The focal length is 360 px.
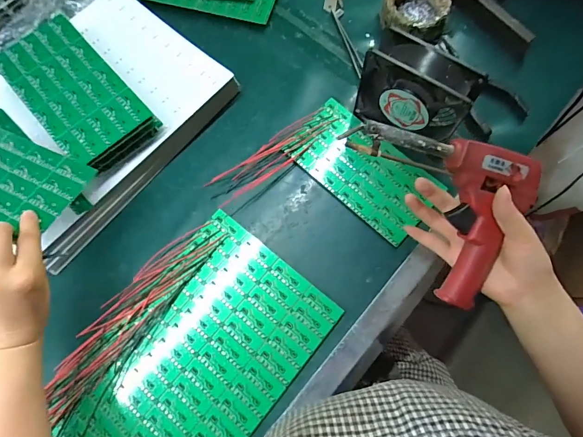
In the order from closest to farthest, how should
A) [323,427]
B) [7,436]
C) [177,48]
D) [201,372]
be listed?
[323,427], [7,436], [201,372], [177,48]

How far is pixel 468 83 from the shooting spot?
0.364m

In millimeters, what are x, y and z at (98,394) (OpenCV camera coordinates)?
(-204, 187, 388)

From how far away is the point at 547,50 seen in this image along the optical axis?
1.660 feet

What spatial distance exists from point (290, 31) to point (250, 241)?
1.026ft

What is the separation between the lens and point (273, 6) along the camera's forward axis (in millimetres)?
530

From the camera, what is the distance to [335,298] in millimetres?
412

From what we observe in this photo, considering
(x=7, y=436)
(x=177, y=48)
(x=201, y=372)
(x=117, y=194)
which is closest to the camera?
(x=7, y=436)

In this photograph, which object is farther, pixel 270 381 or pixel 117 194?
pixel 117 194

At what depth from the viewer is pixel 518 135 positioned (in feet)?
1.522

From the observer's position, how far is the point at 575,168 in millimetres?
698

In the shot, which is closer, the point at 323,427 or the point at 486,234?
the point at 323,427

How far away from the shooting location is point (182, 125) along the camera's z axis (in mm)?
447

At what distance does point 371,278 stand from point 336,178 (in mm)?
130

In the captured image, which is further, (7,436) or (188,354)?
(188,354)

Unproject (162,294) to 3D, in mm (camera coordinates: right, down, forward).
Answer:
(-147, 87, 415)

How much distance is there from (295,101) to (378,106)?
12.0 cm

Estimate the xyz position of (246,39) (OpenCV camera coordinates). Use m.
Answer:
(-0.064, -0.258, 0.521)

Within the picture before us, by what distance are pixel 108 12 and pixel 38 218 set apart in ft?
1.032

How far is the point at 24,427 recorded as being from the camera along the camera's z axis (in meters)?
0.315

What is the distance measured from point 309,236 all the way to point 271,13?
33.5cm

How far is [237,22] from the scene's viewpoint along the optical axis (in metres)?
0.528

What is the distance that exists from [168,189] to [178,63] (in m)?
0.167
